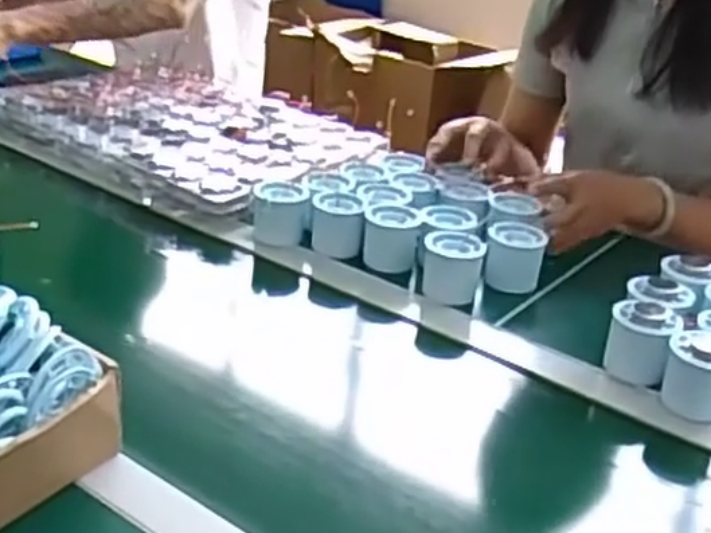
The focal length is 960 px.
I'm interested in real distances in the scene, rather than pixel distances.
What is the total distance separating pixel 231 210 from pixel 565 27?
20.83 inches

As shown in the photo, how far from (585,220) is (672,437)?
33.2 centimetres

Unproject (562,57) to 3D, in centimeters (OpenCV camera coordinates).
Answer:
(26.3, -26.7, 123.3)

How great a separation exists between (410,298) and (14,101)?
2.107ft

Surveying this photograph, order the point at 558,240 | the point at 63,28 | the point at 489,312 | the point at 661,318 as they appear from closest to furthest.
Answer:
the point at 661,318 < the point at 489,312 < the point at 558,240 < the point at 63,28

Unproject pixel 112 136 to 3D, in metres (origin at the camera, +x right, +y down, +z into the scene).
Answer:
(-0.300, -0.161, 1.173)

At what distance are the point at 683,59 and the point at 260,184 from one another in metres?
0.491

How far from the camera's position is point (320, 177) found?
3.445 ft

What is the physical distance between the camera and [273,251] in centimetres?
102.6

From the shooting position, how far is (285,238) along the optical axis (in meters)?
1.021

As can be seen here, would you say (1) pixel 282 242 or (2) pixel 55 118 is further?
(2) pixel 55 118

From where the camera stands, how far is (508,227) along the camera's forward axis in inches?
37.91

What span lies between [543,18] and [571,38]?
6.7 centimetres

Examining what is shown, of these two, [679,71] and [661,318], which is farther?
[679,71]

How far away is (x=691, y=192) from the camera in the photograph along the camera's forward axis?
3.957 ft

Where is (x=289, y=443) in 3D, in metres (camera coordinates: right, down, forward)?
(-0.049, 0.131, 0.711)

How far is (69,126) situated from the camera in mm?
1201

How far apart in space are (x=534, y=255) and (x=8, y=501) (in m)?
0.558

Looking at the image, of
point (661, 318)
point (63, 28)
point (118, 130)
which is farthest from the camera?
point (63, 28)

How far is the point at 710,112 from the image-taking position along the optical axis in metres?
1.081

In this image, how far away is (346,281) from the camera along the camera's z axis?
1.002 meters

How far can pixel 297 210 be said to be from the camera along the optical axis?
100.9 centimetres

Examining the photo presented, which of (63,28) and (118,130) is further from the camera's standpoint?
(63,28)
